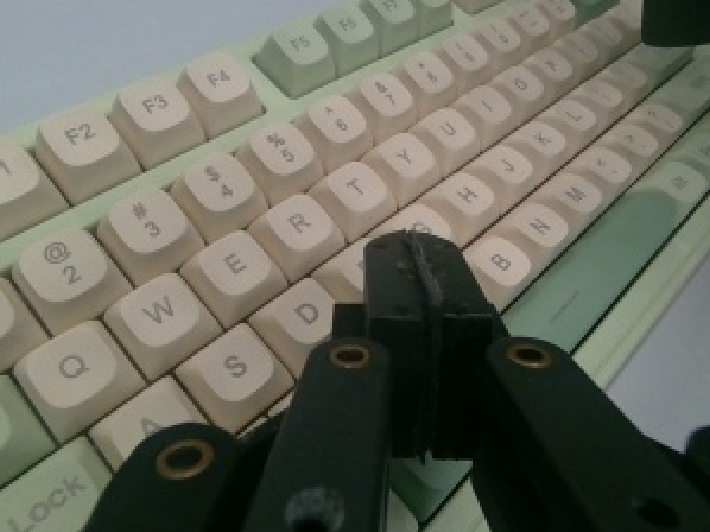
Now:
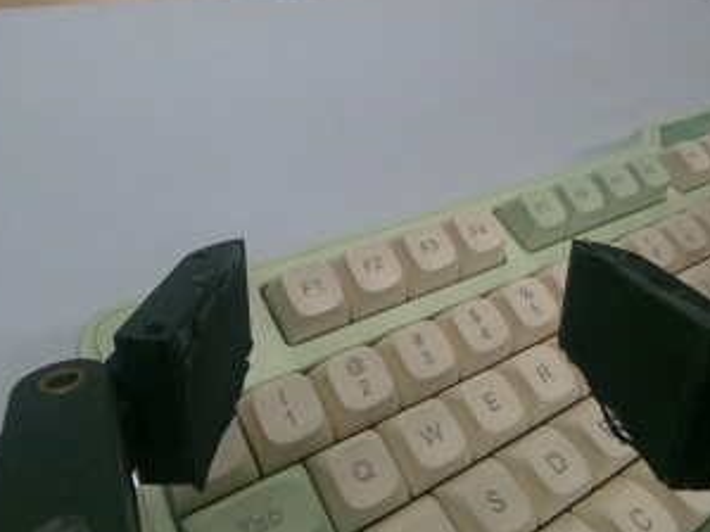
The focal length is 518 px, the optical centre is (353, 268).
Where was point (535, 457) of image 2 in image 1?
[282, 312]
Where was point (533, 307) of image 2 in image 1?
[284, 154]
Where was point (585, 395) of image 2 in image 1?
[354, 238]
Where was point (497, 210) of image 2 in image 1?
[254, 57]
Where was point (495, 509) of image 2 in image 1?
[233, 374]
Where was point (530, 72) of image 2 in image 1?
out of view
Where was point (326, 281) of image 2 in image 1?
[16, 162]
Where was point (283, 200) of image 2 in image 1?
[23, 88]
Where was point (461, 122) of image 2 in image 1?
out of view
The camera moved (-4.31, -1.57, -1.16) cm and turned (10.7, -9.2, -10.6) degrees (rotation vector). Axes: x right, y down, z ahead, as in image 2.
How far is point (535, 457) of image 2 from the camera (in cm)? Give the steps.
Match in image 1: (282, 312)
Lens distortion: small
Corrected for the turn = (282, 312) rotated by (-10.7, 9.2, 10.6) degrees = (348, 404)
Disparity in x = 348 − 535 = -187 px
Pixels from centre = 348 − 353 = -5 px
Depth = (focal length × move right − pixels from centre × move ahead) / disparity = (518 × (-4.31) − (-5) × (-1.16)) / (-187) = (-2232.58 − 5.8) / (-187) = -2238.38 / (-187) = 12.0 cm
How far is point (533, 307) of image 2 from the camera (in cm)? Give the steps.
Match in image 1: (284, 154)
Lens distortion: small
Corrected for the turn = (284, 154) rotated by (-10.7, 9.2, 10.6) degrees = (381, 250)
Disparity in x = 381 − 533 = -152 px
Pixels from centre = 381 − 353 = 28 px
Depth = (focal length × move right − pixels from centre × move ahead) / disparity = (518 × (-4.31) − 28 × (-1.16)) / (-152) = (-2232.58 − (-32.48)) / (-152) = -2200.1 / (-152) = 14.5 cm
